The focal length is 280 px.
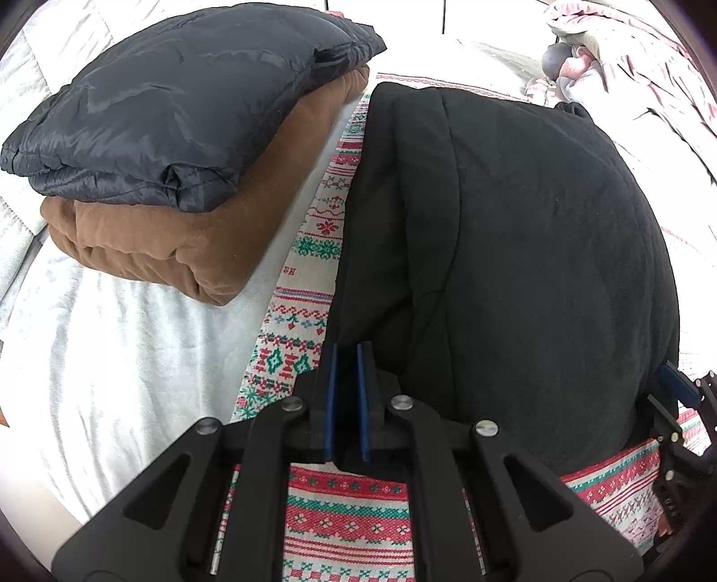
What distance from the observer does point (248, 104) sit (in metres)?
0.115

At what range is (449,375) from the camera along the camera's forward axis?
0.100 metres

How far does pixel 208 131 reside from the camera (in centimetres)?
10.5

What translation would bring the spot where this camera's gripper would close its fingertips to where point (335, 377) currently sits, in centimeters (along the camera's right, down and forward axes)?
(-0.4, 0.0, -3.4)

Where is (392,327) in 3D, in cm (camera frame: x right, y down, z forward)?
(1.9, 1.9, 11.6)

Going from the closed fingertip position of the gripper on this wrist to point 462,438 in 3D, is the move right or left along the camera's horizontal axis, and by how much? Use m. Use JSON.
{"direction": "right", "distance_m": 0.033}

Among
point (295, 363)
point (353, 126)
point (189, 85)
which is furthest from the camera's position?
point (353, 126)

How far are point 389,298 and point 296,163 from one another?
0.156 metres

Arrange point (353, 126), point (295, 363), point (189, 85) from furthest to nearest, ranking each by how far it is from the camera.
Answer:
point (353, 126) > point (295, 363) > point (189, 85)

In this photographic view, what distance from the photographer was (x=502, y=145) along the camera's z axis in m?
0.157

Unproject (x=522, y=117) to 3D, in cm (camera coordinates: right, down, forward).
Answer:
(14.7, -14.0, 16.6)

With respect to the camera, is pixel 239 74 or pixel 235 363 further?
pixel 235 363

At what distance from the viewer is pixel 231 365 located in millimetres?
165

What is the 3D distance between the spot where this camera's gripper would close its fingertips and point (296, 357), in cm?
4.5

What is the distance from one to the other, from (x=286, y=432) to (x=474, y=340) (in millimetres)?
82

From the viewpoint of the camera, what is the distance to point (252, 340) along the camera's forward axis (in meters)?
0.173

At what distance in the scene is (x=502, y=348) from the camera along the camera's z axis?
10.2 centimetres

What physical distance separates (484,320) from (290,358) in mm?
113

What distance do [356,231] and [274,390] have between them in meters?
0.104

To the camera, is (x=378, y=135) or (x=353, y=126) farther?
(x=353, y=126)

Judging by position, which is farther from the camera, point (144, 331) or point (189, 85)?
point (144, 331)

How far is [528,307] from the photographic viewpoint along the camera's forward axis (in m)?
0.109

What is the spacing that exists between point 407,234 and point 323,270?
76mm

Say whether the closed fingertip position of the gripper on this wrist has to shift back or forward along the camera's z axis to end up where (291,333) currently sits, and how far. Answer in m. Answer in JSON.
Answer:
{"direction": "forward", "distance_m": 0.040}

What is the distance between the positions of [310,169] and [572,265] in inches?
8.99

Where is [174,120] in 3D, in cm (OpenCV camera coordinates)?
(-8.4, -7.9, 9.6)

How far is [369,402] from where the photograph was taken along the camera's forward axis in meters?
0.079
